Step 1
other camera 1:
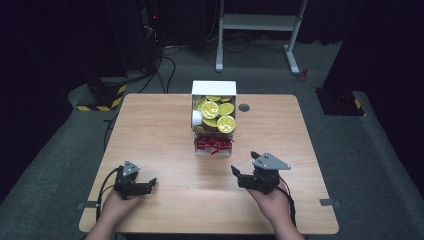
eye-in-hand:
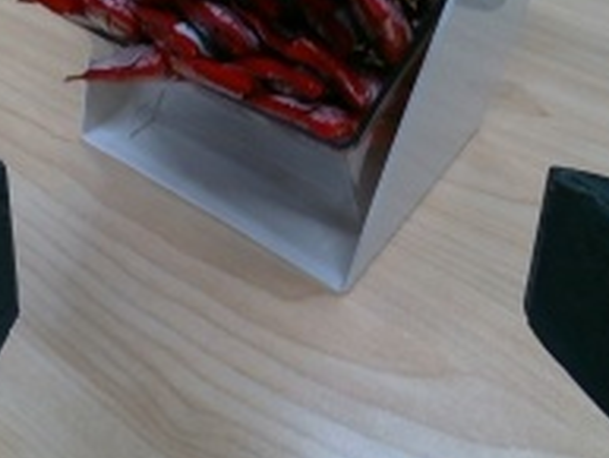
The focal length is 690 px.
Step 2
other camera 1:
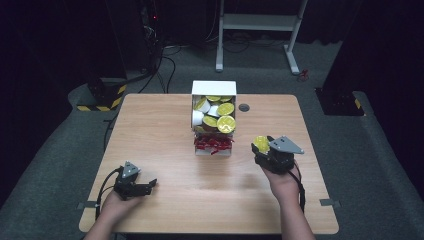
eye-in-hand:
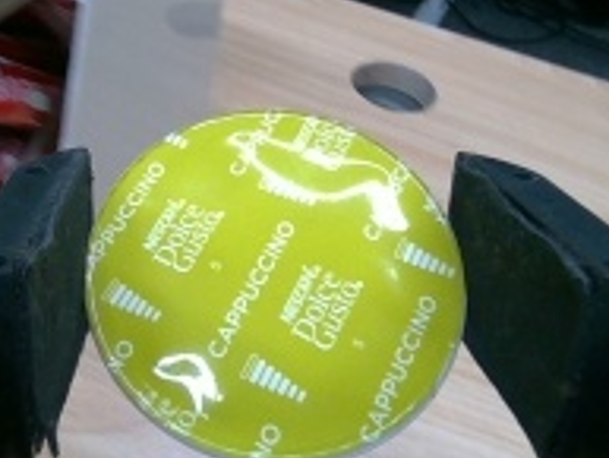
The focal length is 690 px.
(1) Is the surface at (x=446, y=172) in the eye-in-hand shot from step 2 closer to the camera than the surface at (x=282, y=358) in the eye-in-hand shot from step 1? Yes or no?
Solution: No
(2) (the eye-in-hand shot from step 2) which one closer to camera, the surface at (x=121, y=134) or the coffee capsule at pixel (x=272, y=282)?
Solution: coffee capsule at pixel (x=272, y=282)
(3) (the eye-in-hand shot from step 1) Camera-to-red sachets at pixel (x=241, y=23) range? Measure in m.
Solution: 0.194
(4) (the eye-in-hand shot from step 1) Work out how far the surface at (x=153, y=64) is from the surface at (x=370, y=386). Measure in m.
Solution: 0.126
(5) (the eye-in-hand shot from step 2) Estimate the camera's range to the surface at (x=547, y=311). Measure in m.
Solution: 0.083
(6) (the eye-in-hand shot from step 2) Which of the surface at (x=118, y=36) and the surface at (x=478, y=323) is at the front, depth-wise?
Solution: surface at (x=478, y=323)
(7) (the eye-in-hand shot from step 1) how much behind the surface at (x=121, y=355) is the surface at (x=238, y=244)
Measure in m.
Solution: 0.038
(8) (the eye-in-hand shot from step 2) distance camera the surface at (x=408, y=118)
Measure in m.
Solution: 0.384
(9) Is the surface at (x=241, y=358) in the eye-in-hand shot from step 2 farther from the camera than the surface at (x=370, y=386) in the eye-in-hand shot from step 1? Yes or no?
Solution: No
